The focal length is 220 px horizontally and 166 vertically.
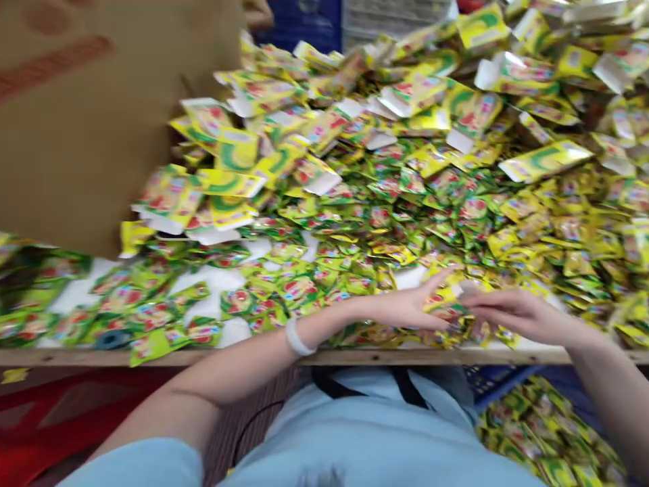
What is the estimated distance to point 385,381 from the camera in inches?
12.14

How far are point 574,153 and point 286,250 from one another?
517mm

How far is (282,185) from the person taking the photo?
16.11 inches

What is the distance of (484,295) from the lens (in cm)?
20.8

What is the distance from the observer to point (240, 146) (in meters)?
0.385

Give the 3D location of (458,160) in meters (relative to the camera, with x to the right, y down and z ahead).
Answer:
(0.225, -0.187, 0.321)

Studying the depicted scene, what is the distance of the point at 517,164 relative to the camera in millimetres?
293

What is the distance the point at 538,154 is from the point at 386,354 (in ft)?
1.578

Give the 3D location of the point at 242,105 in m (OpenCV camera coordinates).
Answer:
(-0.128, -0.300, 0.387)

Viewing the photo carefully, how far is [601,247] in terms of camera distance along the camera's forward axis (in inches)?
10.93

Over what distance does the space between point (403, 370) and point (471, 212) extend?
0.357 meters

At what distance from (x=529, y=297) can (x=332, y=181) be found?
1.095 feet

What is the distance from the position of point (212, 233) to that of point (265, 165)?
167 millimetres

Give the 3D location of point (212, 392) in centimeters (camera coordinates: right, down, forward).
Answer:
(-10.8, 19.7, 24.9)

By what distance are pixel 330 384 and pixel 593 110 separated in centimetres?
70.9

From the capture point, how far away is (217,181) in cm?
37.8

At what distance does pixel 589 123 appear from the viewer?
26.7 cm

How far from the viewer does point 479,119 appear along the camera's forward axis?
11.78 inches
